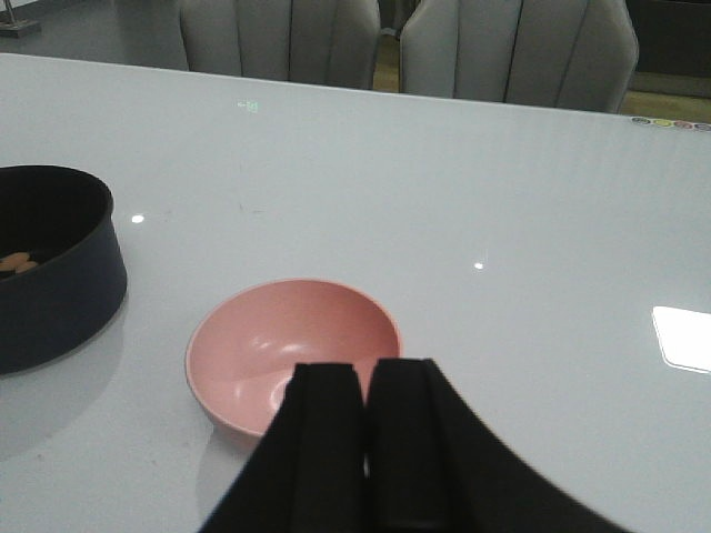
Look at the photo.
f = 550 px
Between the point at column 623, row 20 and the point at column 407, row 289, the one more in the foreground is the point at column 407, row 289.
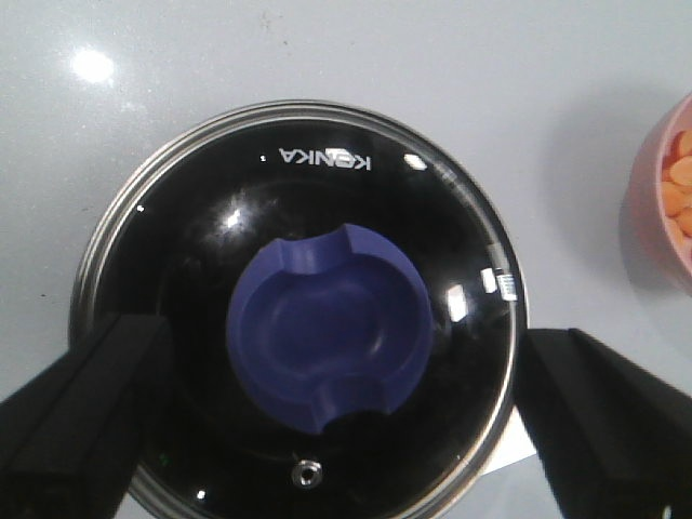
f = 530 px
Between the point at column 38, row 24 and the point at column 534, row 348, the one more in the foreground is the point at column 534, row 348.
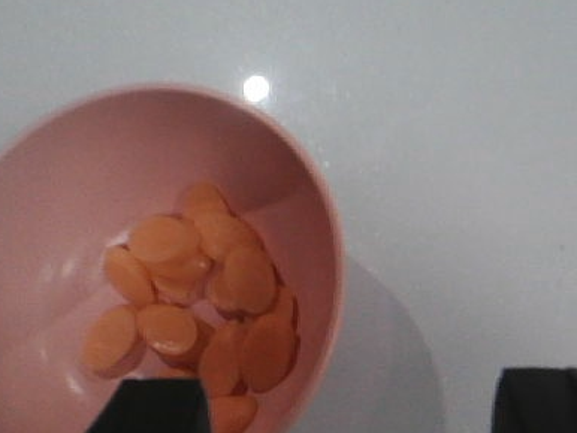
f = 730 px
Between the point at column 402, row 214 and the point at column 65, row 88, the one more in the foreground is the point at column 402, row 214.
